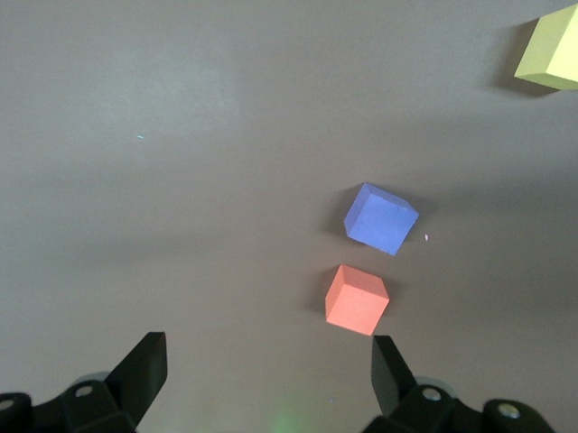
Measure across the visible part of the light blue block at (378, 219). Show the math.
Physical span ≈ 7.5 cm
Endpoints: (351, 206), (406, 233)
Span in pixels = sqrt((406 - 351)^2 + (233 - 206)^2) = 61 px
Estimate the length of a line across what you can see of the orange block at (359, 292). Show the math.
Physical span ≈ 7.9 cm
Endpoints: (346, 327), (367, 273)
Span in pixels = sqrt((367 - 346)^2 + (327 - 273)^2) = 58 px
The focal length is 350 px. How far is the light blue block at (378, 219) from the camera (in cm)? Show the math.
Distance = focal length * physical span / span in pixels = 350 * 7.5 / 61 = 43.0 cm
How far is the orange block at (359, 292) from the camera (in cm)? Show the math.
Distance = focal length * physical span / span in pixels = 350 * 7.9 / 58 = 47.7 cm
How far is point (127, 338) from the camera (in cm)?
56.0
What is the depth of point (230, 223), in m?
0.485
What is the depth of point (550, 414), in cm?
55.6
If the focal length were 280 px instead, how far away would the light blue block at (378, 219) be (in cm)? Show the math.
Distance = focal length * physical span / span in pixels = 280 * 7.5 / 61 = 34.4 cm
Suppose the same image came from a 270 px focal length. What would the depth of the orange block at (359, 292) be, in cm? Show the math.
Distance = focal length * physical span / span in pixels = 270 * 7.9 / 58 = 36.8 cm
